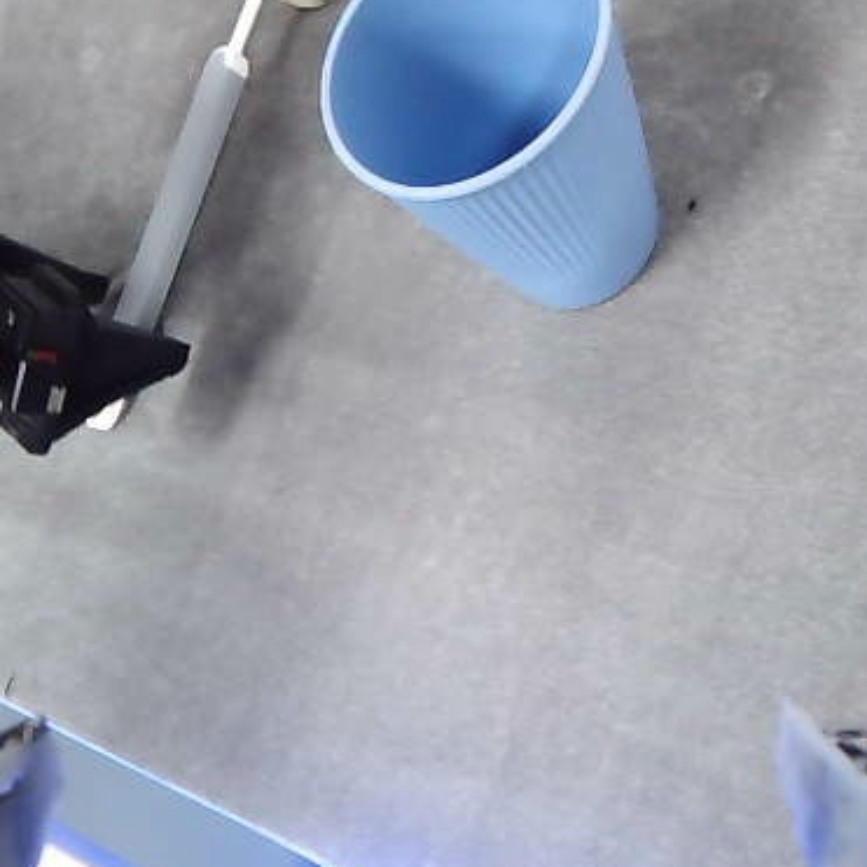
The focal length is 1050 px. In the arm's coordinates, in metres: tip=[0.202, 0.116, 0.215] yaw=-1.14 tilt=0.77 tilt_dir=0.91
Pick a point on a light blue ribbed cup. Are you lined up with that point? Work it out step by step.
Light blue ribbed cup: pixel (482, 108)
Where the gripper would land if lowered vertically: (707, 820)
Offset right in the picture ≈ -0.049 m
Offset up in the picture ≈ 0.226 m
Picture right, in the arm's axes = (cos(yaw), sin(yaw)) = (cos(-1.14), sin(-1.14)) = (0.418, -0.909)
Picture up, in the arm's axes = (-sin(yaw), cos(yaw)) = (0.909, 0.418)
Move = offset right · picture right + offset up · picture up = -0.049 · (0.418, -0.909) + 0.226 · (0.909, 0.418) = (0.185, 0.139) m
Goal = tip + move = (0.202, 0.116) + (0.185, 0.139) = (0.387, 0.255) m
Distance to move = √(0.185² + 0.139²) = 0.231 m
Lined up (within 0.02 m)? 0.231 ≥ 0.02, so no
